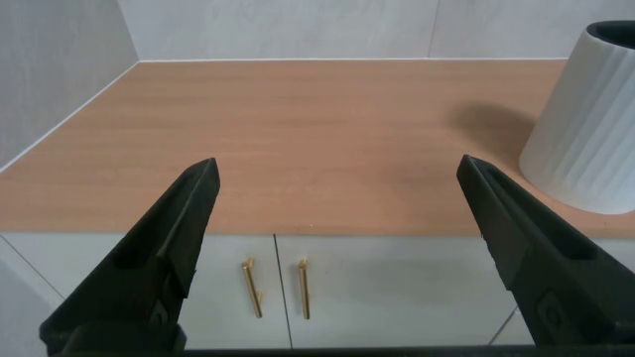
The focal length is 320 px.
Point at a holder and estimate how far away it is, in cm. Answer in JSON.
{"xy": [585, 129], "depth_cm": 37.7}
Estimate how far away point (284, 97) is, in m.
0.69
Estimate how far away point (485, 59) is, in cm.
86.4
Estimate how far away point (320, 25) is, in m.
0.82
